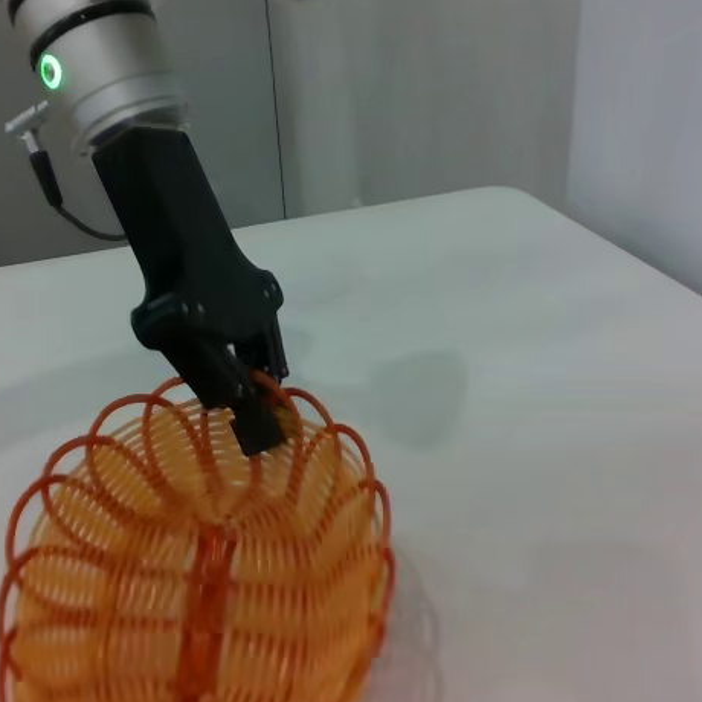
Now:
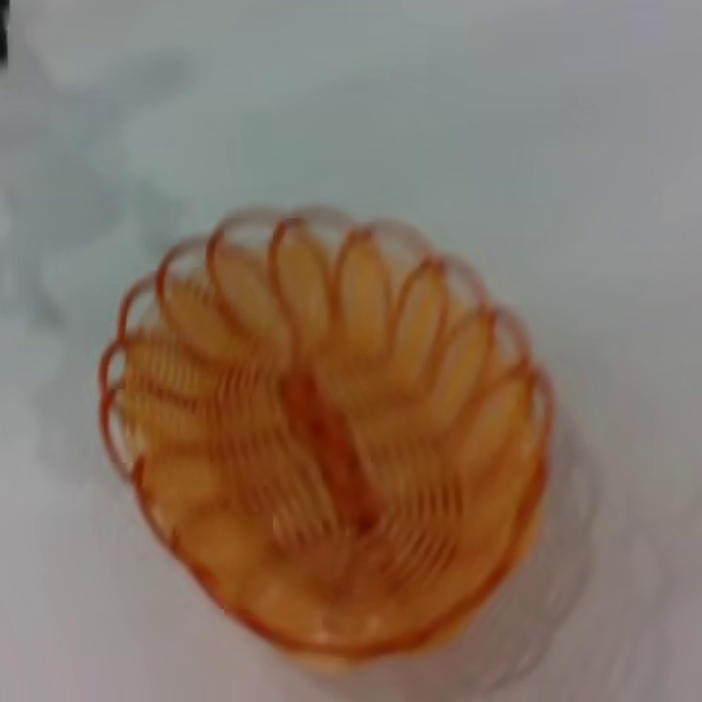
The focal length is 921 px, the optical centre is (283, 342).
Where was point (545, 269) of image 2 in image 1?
[587, 677]
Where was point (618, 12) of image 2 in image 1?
[667, 403]
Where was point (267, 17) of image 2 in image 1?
[315, 350]
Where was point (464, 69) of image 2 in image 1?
[507, 434]
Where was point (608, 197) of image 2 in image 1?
[658, 602]
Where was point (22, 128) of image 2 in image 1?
[52, 421]
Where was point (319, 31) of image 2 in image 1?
[364, 372]
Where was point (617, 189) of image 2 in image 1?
[668, 595]
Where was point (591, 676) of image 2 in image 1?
out of view
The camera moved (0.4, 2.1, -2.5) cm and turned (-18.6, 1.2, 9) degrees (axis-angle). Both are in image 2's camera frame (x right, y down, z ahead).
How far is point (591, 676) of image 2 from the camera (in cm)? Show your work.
Same point in image 1: out of view, so can't triangulate
Depth ≈ 28.6 cm
